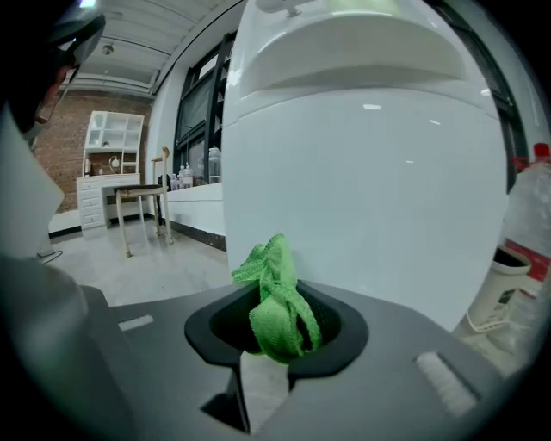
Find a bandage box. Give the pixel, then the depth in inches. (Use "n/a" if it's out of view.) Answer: n/a
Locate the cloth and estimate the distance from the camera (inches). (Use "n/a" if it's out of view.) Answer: <277, 296>, 3.3in
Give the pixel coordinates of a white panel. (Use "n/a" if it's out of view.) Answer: <380, 198>
